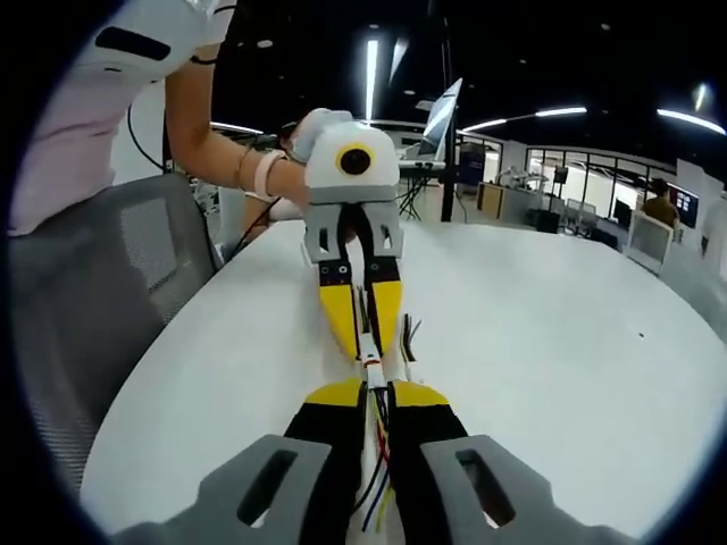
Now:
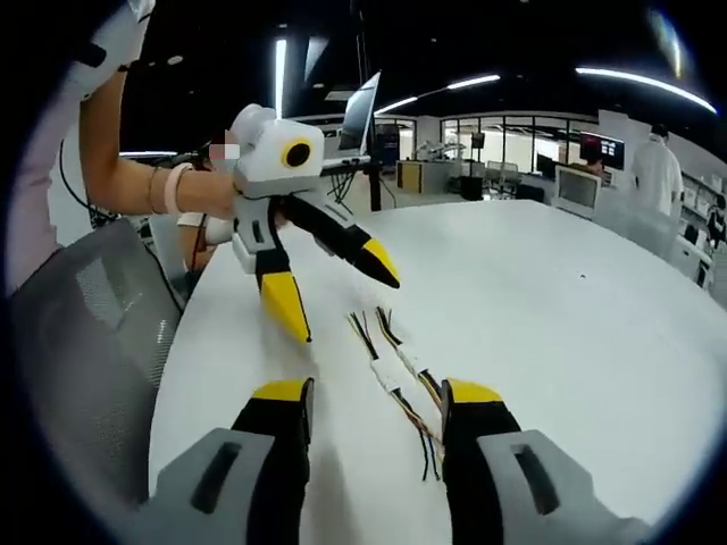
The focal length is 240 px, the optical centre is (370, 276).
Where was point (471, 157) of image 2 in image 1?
[553, 191]
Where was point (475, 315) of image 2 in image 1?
[511, 351]
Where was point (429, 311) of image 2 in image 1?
[462, 335]
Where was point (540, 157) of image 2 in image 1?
[618, 202]
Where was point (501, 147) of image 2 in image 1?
[582, 185]
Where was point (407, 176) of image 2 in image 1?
[487, 199]
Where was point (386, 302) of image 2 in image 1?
[420, 311]
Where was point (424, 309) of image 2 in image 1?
[456, 331]
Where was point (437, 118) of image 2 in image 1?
[524, 145]
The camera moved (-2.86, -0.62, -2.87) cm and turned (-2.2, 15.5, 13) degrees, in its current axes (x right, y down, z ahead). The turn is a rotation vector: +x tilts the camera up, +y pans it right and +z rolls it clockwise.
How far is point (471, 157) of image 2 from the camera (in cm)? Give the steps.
Same point in image 1: (553, 191)
Lens distortion: too large to triangulate
Estimated depth ≈ 480.3 cm
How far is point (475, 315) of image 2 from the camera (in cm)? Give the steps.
Same point in image 1: (511, 351)
Lens distortion: too large to triangulate
Estimated depth ≈ 24.1 cm
